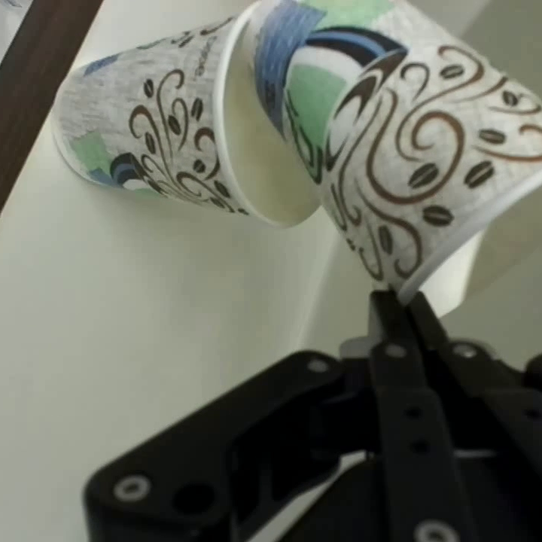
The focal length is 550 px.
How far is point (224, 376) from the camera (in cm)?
41.9
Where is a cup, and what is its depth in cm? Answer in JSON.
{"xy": [427, 141], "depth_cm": 14.3}
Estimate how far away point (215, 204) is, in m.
0.225
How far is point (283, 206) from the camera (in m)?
0.221
